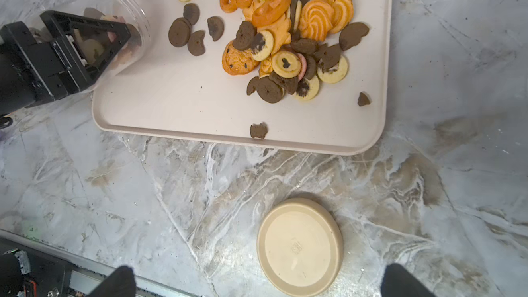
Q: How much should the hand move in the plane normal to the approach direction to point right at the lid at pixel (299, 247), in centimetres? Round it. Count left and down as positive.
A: [-4, 12]
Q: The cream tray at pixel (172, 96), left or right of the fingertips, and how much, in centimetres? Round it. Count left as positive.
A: 12
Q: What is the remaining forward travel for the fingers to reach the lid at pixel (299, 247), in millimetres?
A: 118
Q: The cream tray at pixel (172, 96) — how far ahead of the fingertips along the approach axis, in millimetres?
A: 264
